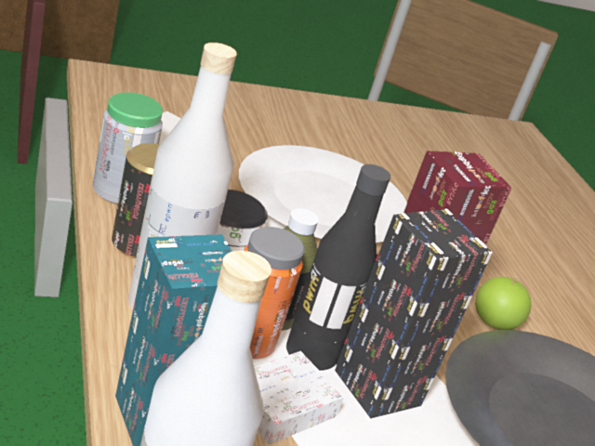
Please tell me the depth of the jar located at column 122, row 134 as seen from the camera. Report lengths in cm. No need to be exact. Say it as you would aloud.
one hundred four centimetres
How far off is the box located at column 294, row 397 from whoever took this picture (cm)? No need to be exact. Say it as you would aloud.
eighty-five centimetres
Say which is more distant from the camera: the spot at pixel column 57, row 197 or the spot at pixel column 129, row 423.
the spot at pixel column 57, row 197
